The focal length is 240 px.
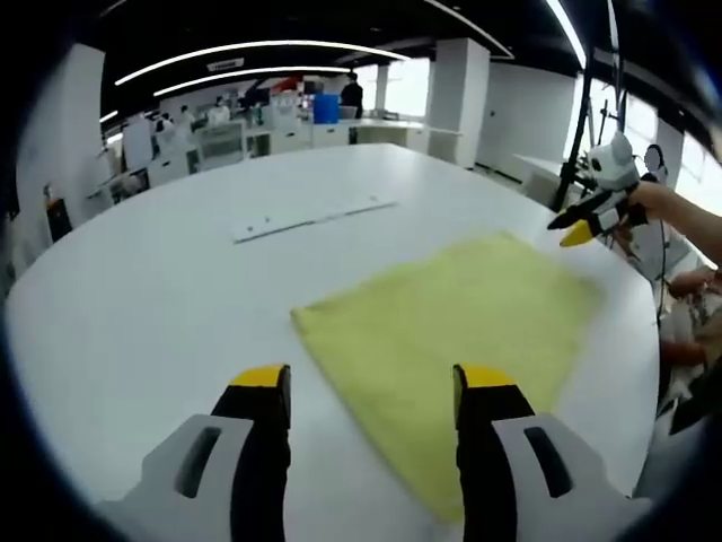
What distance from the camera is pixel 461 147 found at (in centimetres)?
372.9

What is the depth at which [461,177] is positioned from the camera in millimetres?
641

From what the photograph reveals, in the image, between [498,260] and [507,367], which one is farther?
[498,260]

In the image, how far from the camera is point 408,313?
216mm

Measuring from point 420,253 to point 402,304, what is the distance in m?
0.10

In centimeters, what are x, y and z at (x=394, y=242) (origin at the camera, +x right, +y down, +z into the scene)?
(3.1, -3.1, 32.2)

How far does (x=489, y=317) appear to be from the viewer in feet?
0.71

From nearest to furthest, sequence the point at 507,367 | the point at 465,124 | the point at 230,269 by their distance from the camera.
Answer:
the point at 507,367
the point at 230,269
the point at 465,124

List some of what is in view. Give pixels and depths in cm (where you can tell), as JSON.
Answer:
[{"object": "garment", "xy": [451, 326], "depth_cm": 20.5}, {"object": "table", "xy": [135, 282]}, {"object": "thin white strip", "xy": [310, 215], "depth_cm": 37.2}]

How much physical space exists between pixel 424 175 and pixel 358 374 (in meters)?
0.57

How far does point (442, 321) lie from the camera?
0.692 ft

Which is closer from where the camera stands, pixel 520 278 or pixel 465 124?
pixel 520 278

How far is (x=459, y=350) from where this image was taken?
0.603ft

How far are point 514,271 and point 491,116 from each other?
5255 mm

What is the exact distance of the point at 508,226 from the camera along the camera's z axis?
0.40 m

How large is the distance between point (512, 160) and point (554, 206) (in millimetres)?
4323

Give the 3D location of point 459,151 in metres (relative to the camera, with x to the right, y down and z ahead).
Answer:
(1.592, -2.035, 3.770)

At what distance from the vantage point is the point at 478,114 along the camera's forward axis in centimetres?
353.1
